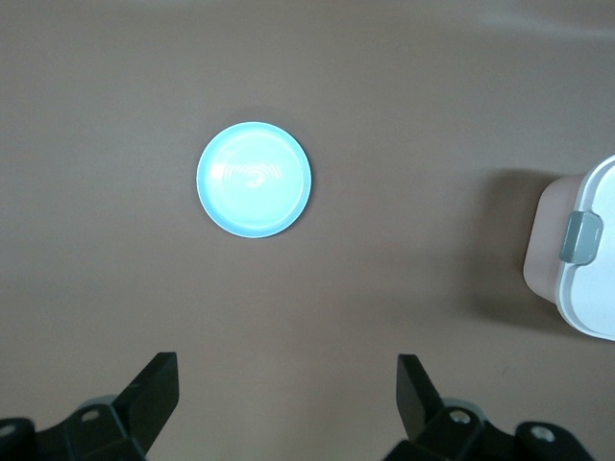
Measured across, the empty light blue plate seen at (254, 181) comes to 18.8 centimetres.
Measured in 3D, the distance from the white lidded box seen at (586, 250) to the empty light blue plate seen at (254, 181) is 47.2 centimetres.
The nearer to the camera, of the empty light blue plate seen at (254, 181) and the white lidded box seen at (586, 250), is the white lidded box.
